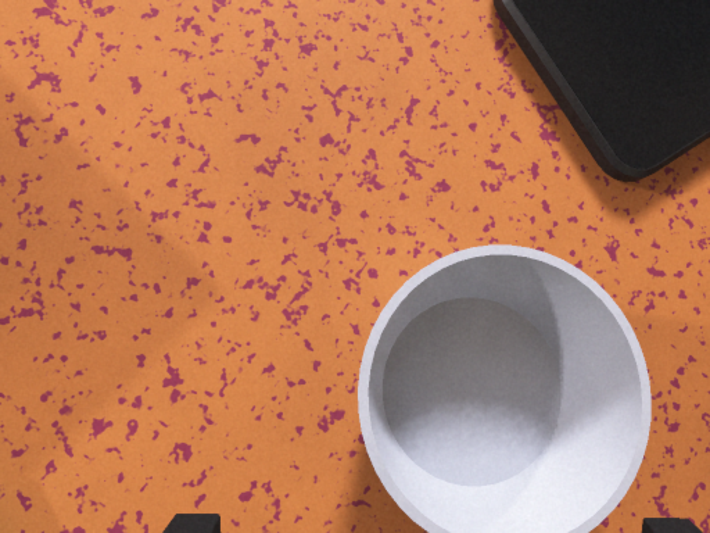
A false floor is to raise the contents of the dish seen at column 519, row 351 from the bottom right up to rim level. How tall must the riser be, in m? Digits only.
0.025
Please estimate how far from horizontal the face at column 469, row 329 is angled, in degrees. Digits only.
0
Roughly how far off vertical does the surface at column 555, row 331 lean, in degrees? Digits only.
19
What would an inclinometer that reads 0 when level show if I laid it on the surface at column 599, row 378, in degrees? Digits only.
72
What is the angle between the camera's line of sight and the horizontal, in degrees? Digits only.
78
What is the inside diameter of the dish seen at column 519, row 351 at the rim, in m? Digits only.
0.064
